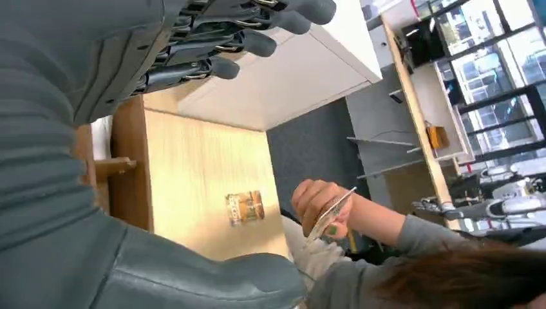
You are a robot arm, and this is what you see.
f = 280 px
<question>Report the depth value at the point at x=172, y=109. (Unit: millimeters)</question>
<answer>397 mm.</answer>
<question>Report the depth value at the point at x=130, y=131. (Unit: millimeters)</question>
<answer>221 mm.</answer>
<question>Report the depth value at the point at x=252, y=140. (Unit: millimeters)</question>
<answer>558 mm.</answer>
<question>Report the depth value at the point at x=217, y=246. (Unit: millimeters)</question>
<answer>405 mm.</answer>
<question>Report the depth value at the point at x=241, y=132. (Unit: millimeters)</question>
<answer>534 mm.</answer>
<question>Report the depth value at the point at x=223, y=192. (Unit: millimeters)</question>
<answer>448 mm.</answer>
